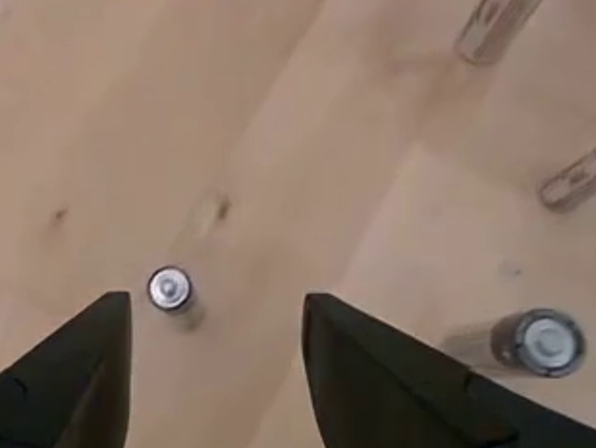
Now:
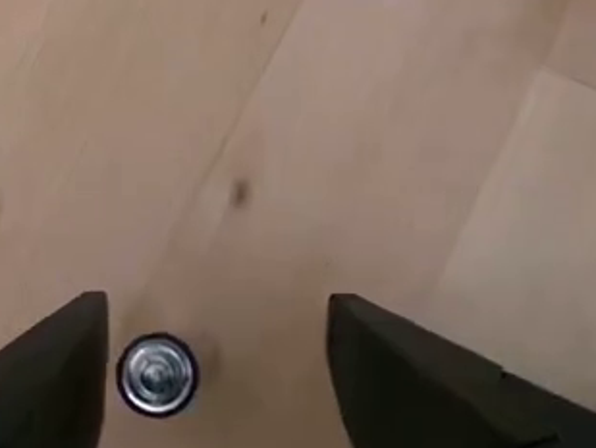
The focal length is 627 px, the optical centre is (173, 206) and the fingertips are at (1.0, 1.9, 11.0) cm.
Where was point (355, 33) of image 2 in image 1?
[301, 114]
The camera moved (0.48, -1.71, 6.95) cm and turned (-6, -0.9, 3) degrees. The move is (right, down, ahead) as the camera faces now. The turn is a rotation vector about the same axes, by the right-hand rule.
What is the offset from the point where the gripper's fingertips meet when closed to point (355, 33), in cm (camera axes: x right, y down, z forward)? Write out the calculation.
Same point in image 1: (301, 114)
Lens distortion: small
With the camera's turn undone = (301, 114) rotated by (6, 0.9, -3) degrees = (307, 38)
Shift in x = 307 − 355 = -48 px
Pixels from centre = 307 − 173 = 134 px
Depth = (focal length × move right − pixels from centre × move ahead) ÷ shift = (627 × 0.48 − 134 × 6.95) ÷ (-48) = (300.96 − 931.3) ÷ (-48) = -630.34 ÷ (-48) = 13.1 cm
Right of the camera = (x − centre x) × depth ÷ focal length = (355 − 173) × 13.1 ÷ 627 = 3.8 cm
Down from the camera = (y − centre y) × depth ÷ focal length = (33 − 206) × 13.1 ÷ 627 = -3.6 cm
From the fingertips = (right, down, depth) − fingertips = (3.8, -3.6, 13.1) − (1.0, 1.9, 11.0) = (2.8, -5.5, 2.1) cm
Between the fingers? no
